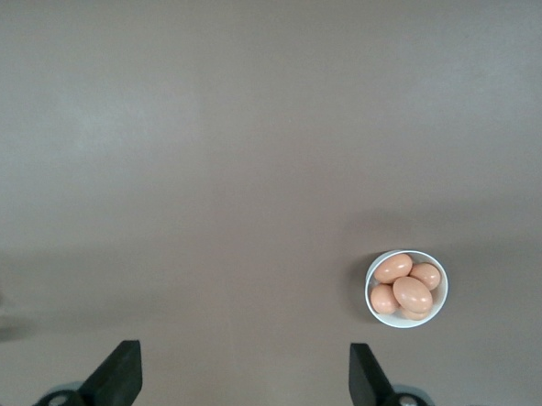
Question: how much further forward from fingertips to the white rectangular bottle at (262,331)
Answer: I can't find the white rectangular bottle in this picture.

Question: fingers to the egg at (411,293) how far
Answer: Something like 379 millimetres.

